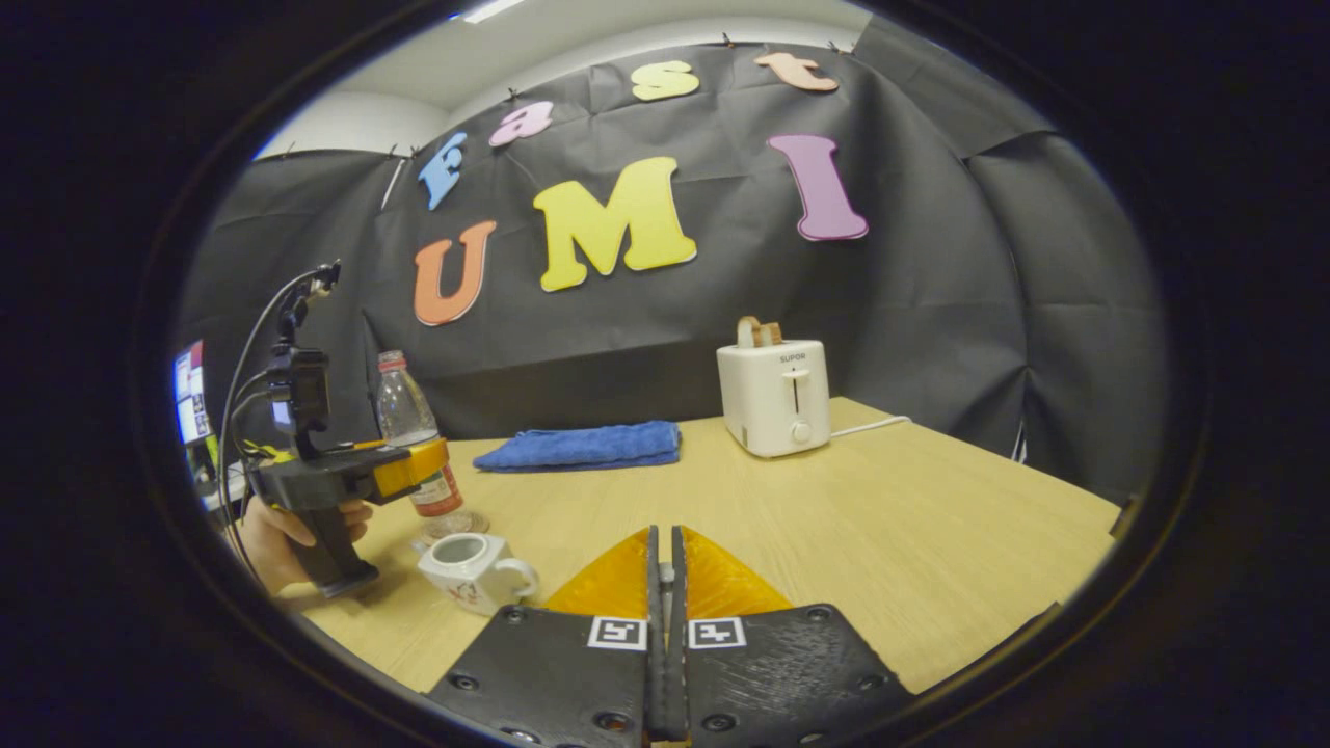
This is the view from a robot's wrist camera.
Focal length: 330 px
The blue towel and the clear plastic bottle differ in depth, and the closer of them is the clear plastic bottle.
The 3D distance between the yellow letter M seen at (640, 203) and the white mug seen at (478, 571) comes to 753 mm.
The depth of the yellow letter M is 626 mm.
